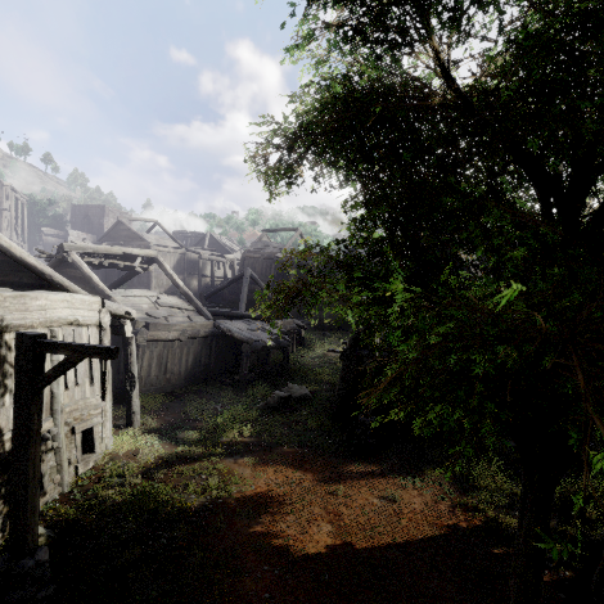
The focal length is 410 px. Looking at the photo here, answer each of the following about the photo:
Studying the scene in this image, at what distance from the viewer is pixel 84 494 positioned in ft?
34.4

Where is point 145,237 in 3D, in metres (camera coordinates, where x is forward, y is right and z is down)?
(46.28, -16.95, -6.97)

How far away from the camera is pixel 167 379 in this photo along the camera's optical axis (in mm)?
19472

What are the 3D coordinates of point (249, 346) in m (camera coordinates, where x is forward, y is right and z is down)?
(21.41, -2.68, 2.34)

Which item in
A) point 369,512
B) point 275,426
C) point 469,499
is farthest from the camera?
point 275,426

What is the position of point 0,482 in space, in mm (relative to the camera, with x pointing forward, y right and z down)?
(8539, -6183, 3727)

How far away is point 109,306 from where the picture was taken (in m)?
12.8

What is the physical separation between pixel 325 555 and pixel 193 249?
44223 millimetres

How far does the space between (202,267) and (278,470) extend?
139ft

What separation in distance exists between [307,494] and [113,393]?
10780mm

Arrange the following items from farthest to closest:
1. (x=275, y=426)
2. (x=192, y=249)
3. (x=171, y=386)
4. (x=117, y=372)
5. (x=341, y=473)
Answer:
1. (x=192, y=249)
2. (x=171, y=386)
3. (x=117, y=372)
4. (x=275, y=426)
5. (x=341, y=473)

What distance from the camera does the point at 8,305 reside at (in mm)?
8869

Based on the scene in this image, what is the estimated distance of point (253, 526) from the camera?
9692mm

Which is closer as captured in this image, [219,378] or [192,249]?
[219,378]

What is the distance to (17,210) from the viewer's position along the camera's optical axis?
48.6 metres

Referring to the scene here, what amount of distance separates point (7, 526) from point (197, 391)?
11.3 metres

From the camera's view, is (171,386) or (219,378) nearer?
(171,386)

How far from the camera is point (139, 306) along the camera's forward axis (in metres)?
19.1

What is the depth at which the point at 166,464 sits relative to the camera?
12.5 metres

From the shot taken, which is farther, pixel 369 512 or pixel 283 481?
pixel 283 481

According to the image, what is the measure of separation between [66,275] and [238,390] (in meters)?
9.63

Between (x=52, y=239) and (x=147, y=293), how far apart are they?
4822cm

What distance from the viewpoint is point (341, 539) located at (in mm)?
9368
